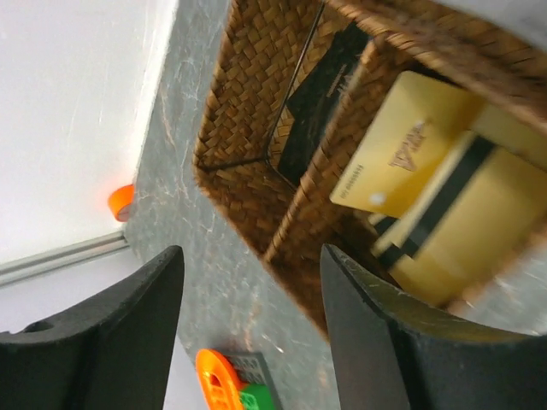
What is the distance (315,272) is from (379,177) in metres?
0.078

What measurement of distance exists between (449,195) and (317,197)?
0.074m

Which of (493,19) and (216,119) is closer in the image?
(493,19)

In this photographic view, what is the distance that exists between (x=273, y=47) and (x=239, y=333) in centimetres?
32.2

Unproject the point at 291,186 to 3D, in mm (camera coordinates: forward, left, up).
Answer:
(308, -15, 15)

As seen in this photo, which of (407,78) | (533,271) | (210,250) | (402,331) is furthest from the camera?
(210,250)

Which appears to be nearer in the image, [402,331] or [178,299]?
[402,331]

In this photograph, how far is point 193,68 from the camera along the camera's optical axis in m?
0.377

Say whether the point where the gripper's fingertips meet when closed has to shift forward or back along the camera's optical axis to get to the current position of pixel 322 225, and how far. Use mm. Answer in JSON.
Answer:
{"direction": "forward", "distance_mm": 106}

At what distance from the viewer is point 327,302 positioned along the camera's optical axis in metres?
0.138

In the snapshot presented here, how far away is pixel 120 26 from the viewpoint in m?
0.383

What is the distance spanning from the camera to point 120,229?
695mm

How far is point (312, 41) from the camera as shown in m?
0.262

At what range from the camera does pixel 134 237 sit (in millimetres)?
616

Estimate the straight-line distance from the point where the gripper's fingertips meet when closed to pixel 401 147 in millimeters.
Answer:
109

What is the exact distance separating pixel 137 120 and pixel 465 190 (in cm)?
42.8

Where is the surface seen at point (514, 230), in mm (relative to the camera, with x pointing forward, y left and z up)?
(195, -124, -13)

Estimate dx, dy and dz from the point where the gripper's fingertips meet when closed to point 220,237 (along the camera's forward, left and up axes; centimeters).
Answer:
(26.6, 5.1, -1.7)

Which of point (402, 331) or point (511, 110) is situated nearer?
point (402, 331)

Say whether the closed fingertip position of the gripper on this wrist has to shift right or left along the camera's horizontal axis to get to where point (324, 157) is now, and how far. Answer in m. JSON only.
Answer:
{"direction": "right", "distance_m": 0.034}

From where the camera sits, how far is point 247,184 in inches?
11.54

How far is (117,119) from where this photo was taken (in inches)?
18.90

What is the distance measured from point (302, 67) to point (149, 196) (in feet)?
1.110

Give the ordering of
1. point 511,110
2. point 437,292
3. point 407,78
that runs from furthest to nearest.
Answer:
point 437,292
point 407,78
point 511,110

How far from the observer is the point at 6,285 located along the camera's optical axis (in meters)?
0.576

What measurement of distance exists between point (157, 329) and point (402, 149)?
0.520 feet

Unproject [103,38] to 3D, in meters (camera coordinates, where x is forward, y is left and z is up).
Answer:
(0.382, 0.180, 0.178)
